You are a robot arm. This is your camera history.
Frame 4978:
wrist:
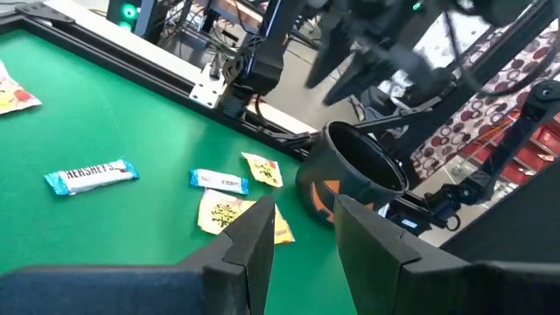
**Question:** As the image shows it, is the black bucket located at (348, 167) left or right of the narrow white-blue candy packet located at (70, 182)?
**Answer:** right

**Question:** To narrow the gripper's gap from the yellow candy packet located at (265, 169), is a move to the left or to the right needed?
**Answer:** left

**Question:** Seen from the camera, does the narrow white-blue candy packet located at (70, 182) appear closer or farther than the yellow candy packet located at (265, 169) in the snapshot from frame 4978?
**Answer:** closer

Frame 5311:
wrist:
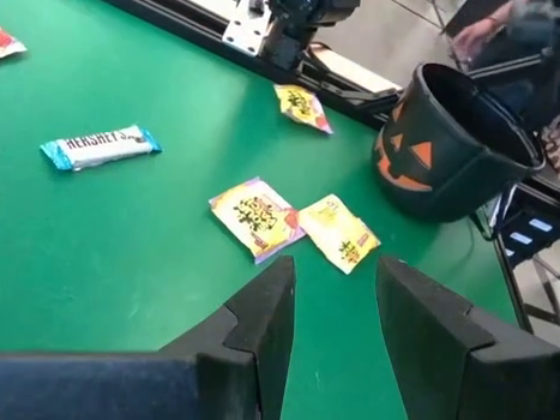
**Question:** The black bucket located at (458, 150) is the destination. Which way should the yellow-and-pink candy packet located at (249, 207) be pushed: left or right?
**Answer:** right

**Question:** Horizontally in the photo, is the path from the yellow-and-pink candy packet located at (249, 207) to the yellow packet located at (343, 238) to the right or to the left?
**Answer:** right

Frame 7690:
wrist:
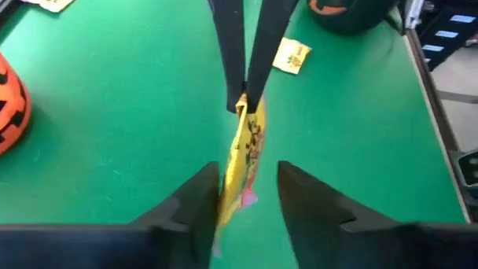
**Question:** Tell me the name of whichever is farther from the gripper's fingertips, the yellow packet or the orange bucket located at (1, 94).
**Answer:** the yellow packet

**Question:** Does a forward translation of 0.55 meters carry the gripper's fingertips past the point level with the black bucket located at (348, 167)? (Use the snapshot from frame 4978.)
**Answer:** yes

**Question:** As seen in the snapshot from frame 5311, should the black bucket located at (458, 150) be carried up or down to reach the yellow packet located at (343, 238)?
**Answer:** down

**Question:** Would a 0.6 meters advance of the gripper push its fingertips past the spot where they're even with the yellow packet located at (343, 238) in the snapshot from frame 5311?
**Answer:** yes

